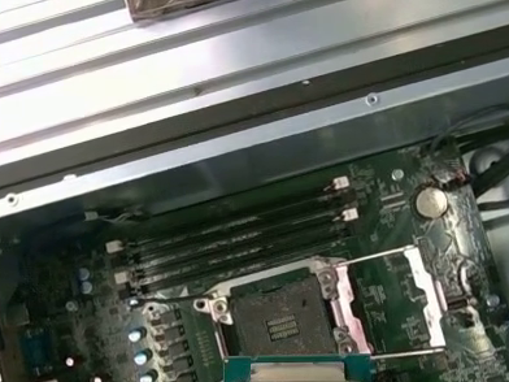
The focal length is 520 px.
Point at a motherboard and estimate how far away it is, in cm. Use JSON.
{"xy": [362, 256], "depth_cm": 33.3}
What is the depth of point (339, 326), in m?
0.323
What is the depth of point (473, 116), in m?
0.300
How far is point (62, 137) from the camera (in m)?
0.368
